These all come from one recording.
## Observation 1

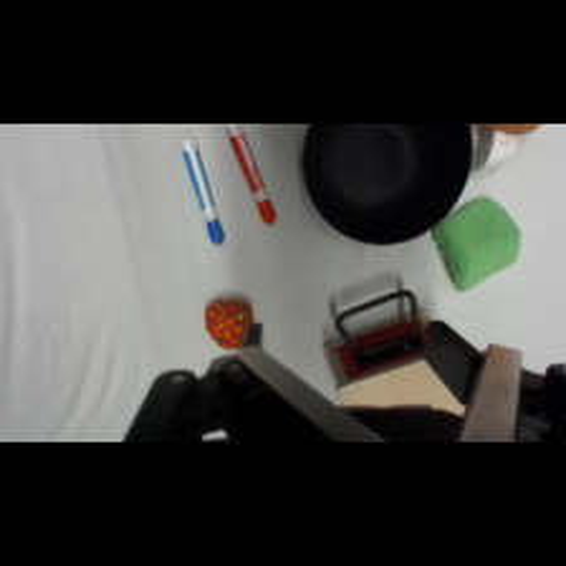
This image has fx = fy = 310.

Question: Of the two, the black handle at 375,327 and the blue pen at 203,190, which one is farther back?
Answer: The black handle, by depth.

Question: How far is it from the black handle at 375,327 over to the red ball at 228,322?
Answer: Roughly 20.8 cm in a straight line.

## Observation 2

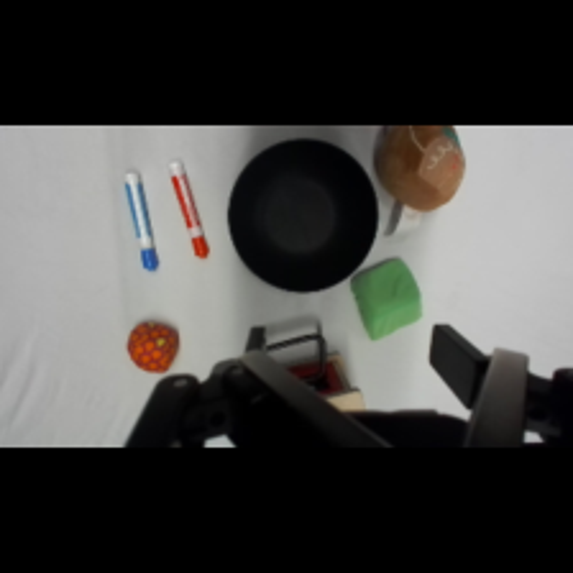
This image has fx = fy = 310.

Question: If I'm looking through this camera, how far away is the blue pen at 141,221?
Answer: That's 39.7 cm.

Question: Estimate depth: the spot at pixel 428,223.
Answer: It's about 43.9 cm away.

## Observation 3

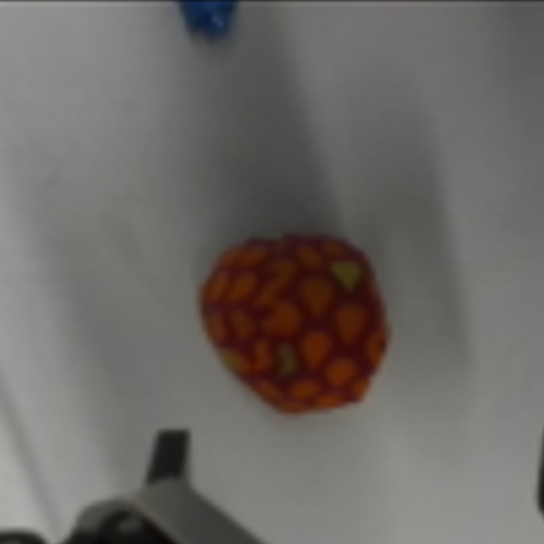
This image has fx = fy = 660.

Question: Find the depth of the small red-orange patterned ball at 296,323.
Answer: The depth is 21.3 cm.

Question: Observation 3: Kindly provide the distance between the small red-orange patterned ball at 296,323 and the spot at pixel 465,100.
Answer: Looks like 11.2 cm.

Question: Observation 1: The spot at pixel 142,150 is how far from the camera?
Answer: Maybe 36.4 cm.

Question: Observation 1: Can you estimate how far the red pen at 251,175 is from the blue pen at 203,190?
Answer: Close to 6.0 cm.

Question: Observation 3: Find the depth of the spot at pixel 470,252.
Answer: Roughly 26.8 cm from the viewpoint.

